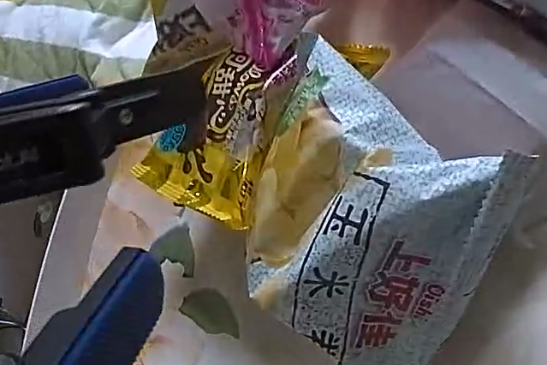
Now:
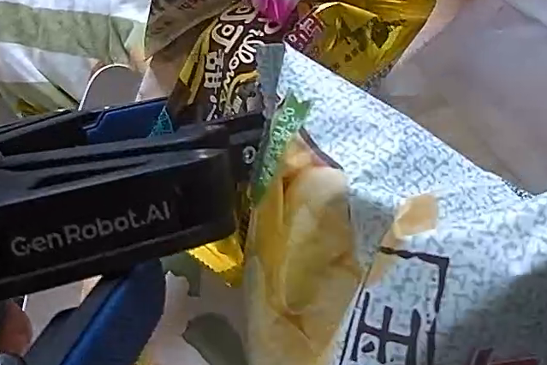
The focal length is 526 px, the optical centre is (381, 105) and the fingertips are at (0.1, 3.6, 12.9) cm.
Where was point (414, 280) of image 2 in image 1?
[368, 192]
